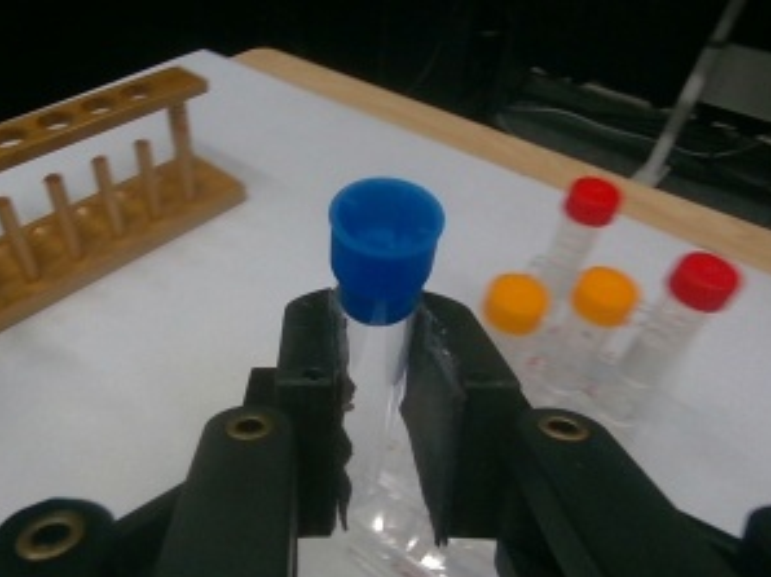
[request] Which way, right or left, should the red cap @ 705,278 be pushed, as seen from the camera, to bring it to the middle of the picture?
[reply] left
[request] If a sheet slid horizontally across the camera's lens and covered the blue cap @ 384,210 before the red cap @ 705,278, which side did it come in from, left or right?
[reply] left
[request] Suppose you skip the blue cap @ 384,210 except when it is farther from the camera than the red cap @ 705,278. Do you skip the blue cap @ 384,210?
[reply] yes
